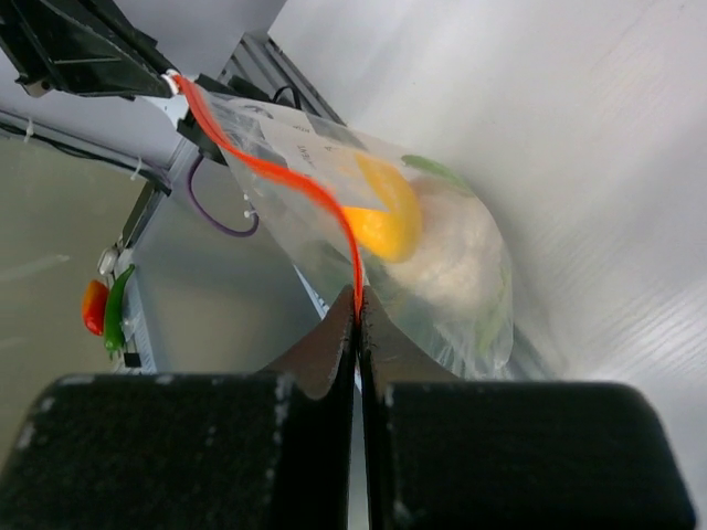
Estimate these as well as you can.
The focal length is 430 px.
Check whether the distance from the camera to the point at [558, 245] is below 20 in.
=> yep
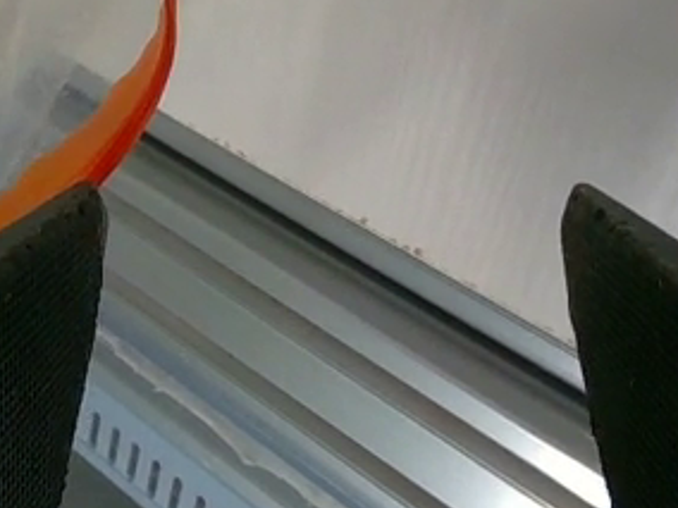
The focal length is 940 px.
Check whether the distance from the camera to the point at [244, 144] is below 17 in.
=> yep
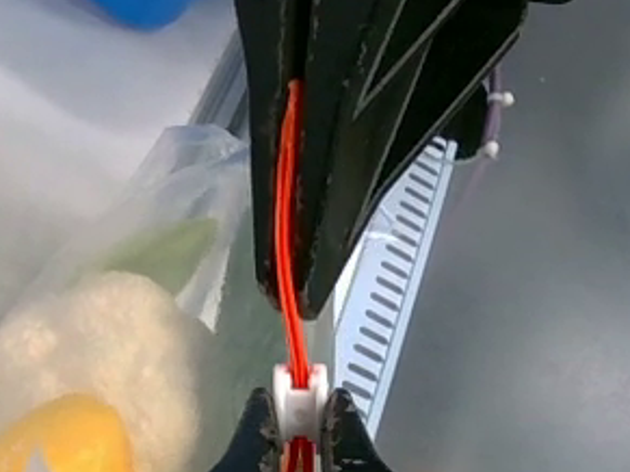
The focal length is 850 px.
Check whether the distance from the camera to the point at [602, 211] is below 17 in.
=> nope
